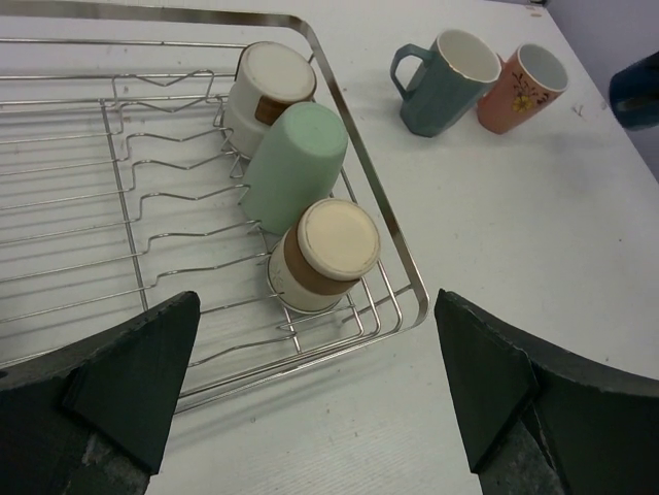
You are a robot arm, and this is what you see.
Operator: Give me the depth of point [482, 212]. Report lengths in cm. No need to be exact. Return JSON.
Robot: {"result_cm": 51}
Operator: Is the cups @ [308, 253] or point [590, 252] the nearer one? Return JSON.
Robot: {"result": "cups @ [308, 253]"}
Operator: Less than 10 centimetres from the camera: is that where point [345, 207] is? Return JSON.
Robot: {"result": false}
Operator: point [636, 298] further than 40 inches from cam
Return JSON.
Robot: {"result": false}
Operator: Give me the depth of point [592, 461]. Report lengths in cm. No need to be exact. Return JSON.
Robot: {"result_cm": 6}
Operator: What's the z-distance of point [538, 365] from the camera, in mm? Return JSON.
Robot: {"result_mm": 77}
